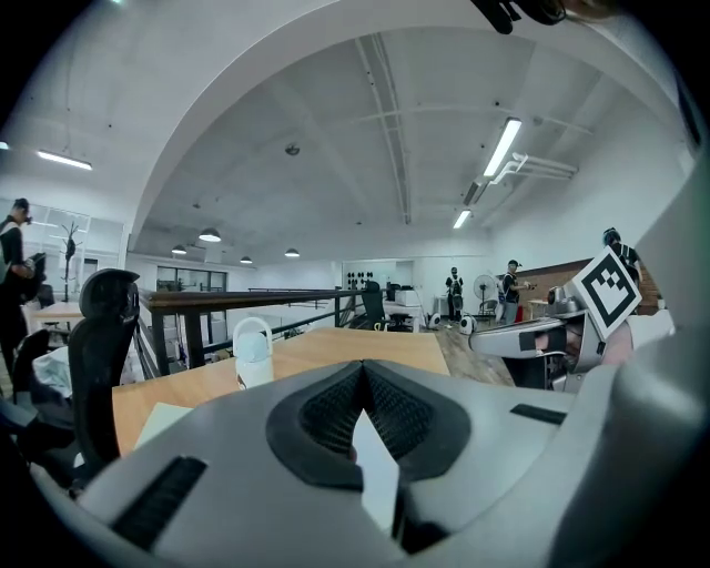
Of pixel (283, 156) and pixel (216, 302), the one with the larger depth is pixel (283, 156).
Of pixel (356, 174) and pixel (429, 336), the lower depth value goes to pixel (429, 336).
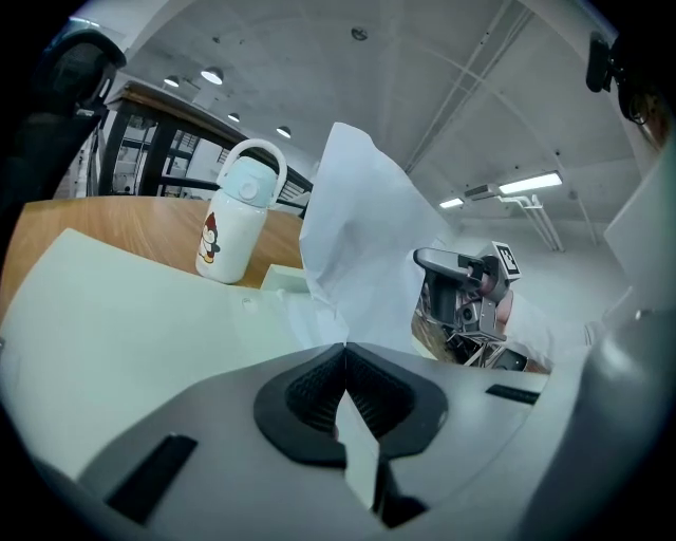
Of pixel (204, 303) and pixel (191, 255), the one with the larger depth is pixel (191, 255).
Of pixel (224, 282) and pixel (245, 169), the lower depth value goes to pixel (245, 169).
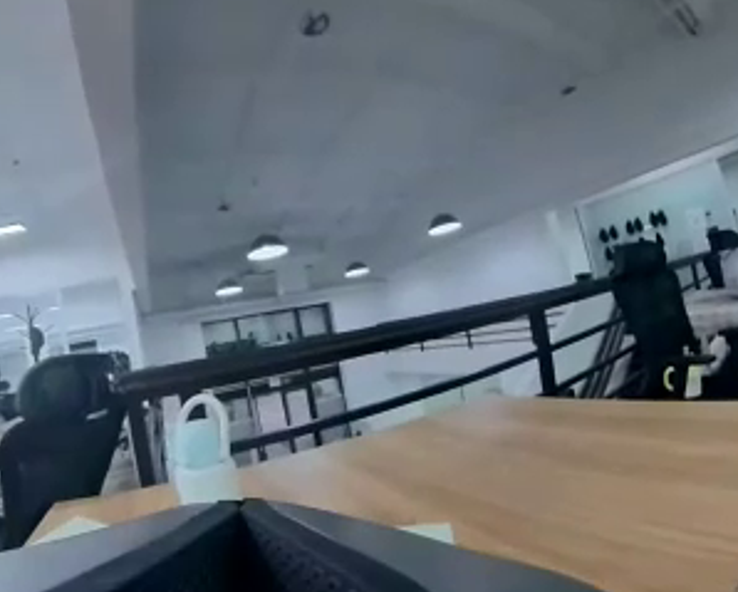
Of pixel (323, 476) and pixel (87, 454), the lower depth value goes to pixel (323, 476).
